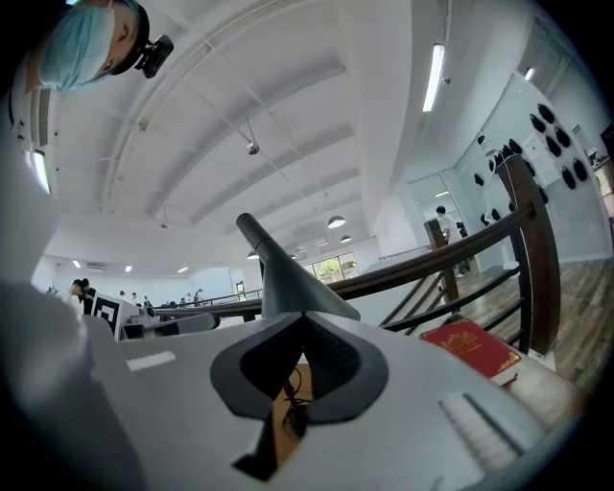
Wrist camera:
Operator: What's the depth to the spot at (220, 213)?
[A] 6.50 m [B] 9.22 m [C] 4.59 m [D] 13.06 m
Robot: [C] 4.59 m
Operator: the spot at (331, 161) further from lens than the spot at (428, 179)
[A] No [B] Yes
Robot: [B] Yes
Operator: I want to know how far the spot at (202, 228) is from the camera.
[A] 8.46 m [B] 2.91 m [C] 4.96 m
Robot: [C] 4.96 m
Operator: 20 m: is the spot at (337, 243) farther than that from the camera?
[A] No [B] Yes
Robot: [A] No
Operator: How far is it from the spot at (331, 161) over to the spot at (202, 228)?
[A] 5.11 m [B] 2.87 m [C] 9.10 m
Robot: [A] 5.11 m
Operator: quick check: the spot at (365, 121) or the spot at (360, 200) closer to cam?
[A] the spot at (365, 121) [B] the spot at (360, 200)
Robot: [A] the spot at (365, 121)
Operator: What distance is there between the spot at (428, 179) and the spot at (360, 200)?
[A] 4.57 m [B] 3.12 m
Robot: [B] 3.12 m
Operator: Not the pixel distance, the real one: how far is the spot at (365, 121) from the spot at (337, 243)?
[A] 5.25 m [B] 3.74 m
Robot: [A] 5.25 m
